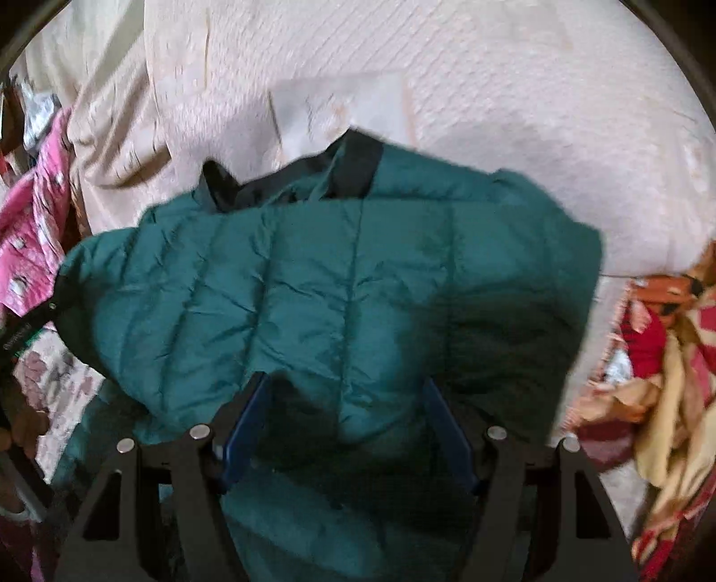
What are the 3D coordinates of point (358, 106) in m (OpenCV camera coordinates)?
(0.010, -0.160, 0.177)

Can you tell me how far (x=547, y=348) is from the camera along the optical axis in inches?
4.01

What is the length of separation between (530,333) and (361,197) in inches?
5.34

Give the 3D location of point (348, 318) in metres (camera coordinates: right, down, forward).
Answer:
(0.001, 0.006, 0.127)

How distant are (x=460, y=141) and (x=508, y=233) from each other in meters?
0.088

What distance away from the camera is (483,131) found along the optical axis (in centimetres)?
15.0

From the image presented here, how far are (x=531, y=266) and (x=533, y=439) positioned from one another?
0.277 feet

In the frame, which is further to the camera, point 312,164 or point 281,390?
point 312,164

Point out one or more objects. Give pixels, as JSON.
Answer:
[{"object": "jacket", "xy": [313, 278]}, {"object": "red-and-yellow blanket", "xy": [662, 381]}]

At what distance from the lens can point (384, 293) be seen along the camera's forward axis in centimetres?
12.8

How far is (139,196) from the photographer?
0.314 meters

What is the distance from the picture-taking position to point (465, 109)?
5.85 inches

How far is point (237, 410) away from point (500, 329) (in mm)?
112

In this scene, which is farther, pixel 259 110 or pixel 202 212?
pixel 202 212

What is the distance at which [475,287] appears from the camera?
120 millimetres

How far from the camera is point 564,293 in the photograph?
0.107 meters

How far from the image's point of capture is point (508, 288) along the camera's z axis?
116mm
